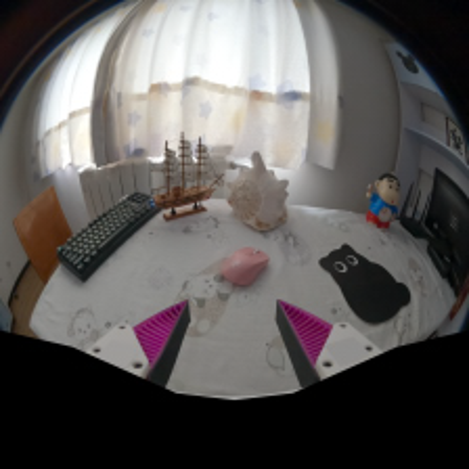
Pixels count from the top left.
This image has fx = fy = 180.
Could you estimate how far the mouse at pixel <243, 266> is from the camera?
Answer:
Approximately 0.328 m.
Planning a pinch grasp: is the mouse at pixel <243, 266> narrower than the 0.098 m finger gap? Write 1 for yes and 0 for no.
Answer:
1
